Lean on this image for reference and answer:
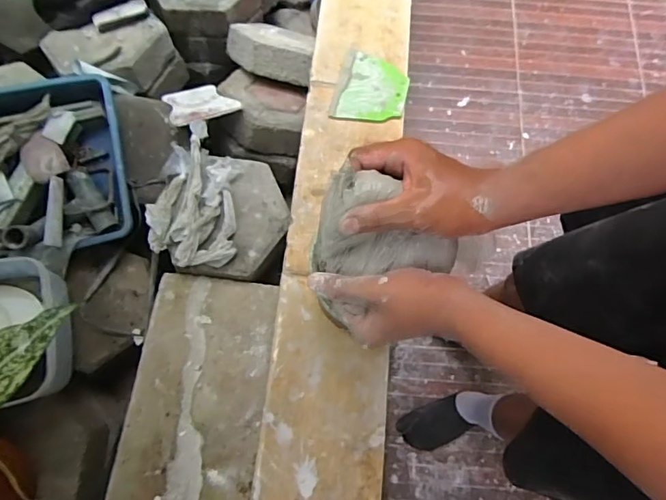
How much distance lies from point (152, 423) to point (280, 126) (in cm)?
52.0

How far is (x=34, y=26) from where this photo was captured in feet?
3.023

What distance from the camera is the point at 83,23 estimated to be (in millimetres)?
841

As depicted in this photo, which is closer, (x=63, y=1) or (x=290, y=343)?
(x=290, y=343)

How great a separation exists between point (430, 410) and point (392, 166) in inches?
35.21

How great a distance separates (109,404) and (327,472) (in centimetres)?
41.7

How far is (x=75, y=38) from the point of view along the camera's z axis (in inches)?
32.62

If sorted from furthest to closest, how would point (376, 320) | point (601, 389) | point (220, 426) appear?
point (220, 426) → point (376, 320) → point (601, 389)

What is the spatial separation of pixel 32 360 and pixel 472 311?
0.416 metres

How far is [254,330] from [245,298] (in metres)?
0.054

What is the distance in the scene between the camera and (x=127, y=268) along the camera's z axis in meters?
0.757

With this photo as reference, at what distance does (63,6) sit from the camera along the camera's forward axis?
826 millimetres

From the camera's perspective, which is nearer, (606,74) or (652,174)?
(652,174)

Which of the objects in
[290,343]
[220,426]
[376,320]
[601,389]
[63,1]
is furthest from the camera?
[63,1]

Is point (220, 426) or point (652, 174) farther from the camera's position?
point (220, 426)

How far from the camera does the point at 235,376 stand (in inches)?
27.18

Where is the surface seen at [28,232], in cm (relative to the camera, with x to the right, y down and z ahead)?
(-43.8, -2.5, 67.3)

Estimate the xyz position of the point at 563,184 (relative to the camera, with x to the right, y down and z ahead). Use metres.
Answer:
(0.160, -0.046, 0.324)

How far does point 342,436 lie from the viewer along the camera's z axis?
1.834ft

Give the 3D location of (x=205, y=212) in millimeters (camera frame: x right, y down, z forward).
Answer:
(-196, -58, 720)

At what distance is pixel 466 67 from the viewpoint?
4.721 ft

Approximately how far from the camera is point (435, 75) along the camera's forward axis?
1.428 m

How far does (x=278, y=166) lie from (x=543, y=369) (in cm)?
66.9
